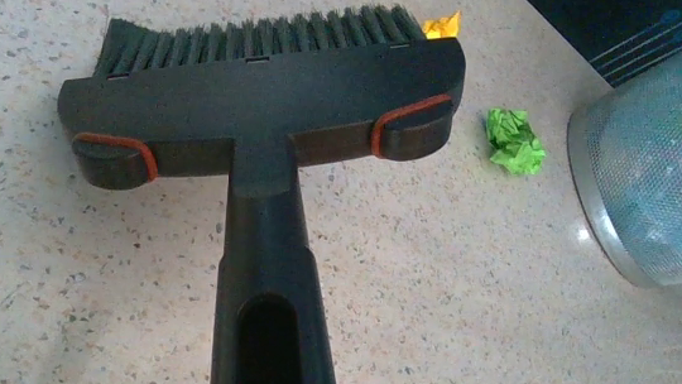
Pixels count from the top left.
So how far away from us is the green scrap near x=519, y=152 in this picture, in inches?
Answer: Around 14.5in
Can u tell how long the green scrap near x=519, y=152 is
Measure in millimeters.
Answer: Around 53mm
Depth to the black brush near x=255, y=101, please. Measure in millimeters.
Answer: Around 154mm
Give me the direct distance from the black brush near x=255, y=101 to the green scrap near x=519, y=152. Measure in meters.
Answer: Around 0.288m
